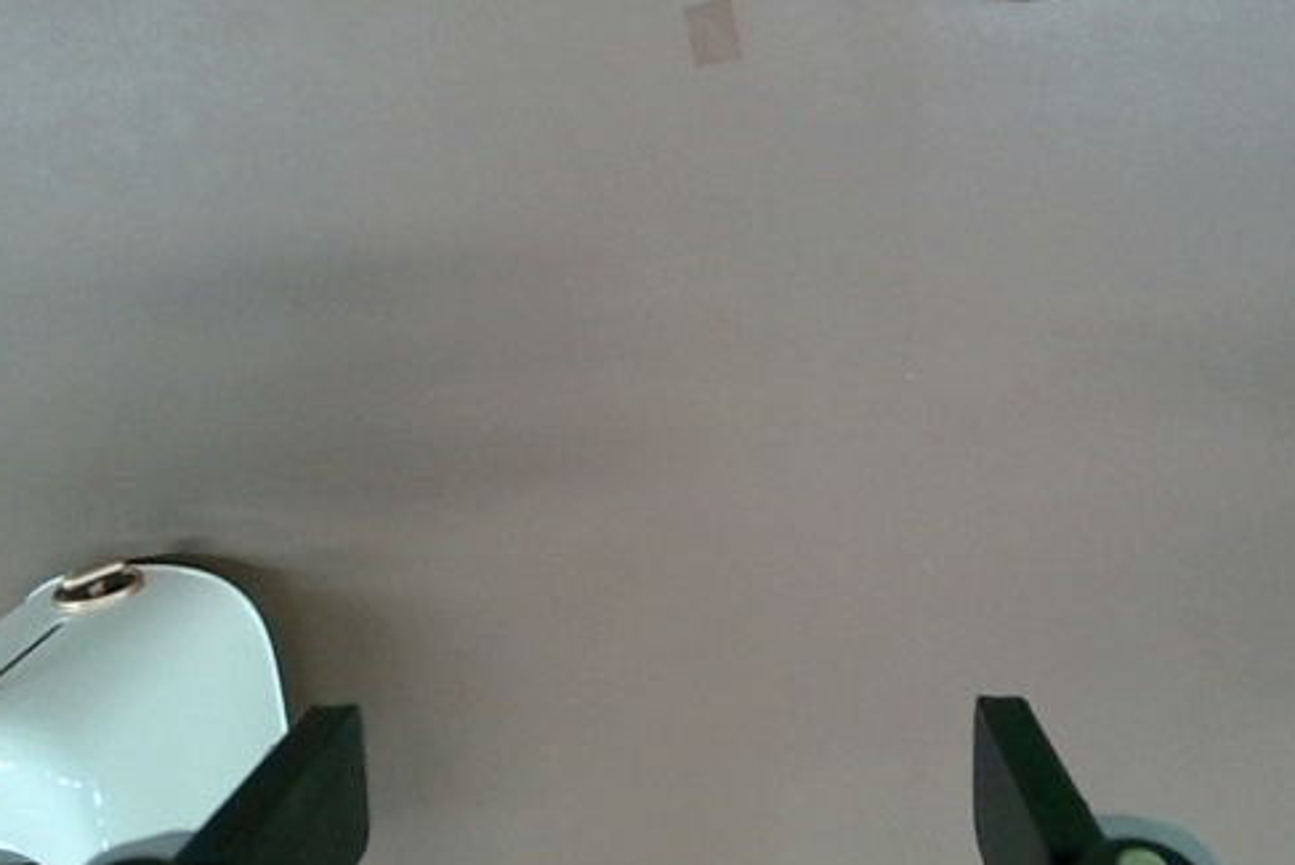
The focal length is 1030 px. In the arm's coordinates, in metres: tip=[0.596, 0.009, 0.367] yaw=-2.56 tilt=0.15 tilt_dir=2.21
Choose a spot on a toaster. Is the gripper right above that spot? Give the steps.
Toaster: at (54, 746)
Where the gripper would land: (712, 282)
Gap right in the image ≈ -0.270 m
Gap up in the image ≈ -0.159 m
Image right, in the arm's axes = (cos(yaw), sin(yaw)) = (cos(-2.56), sin(-2.56)) = (-0.836, -0.549)
Image up, in the arm's axes = (-sin(yaw), cos(yaw)) = (0.549, -0.836)
Move = gap right × image right + gap up × image up = -0.270 × (-0.836, -0.549) + (-0.159) × (0.549, -0.836) = (0.138, 0.281) m
Goal = tip + move = (0.596, 0.009) + (0.138, 0.281) = (0.734, 0.290) m
Length of the move = √(0.138² + 0.281²) = 0.313 m
Lined up (within 0.02 m)? 0.313 ≥ 0.02, so no
